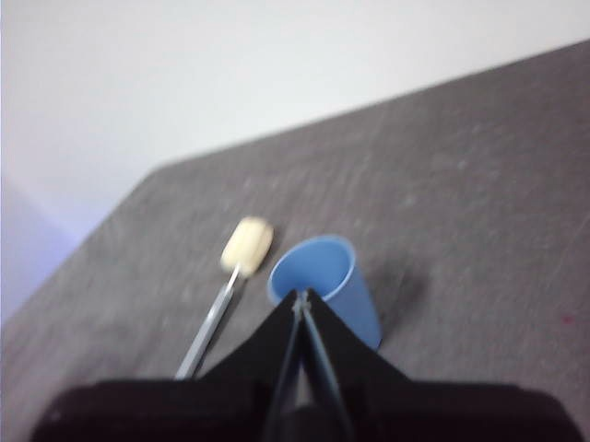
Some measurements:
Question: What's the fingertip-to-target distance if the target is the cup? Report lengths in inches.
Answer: 10.6 in

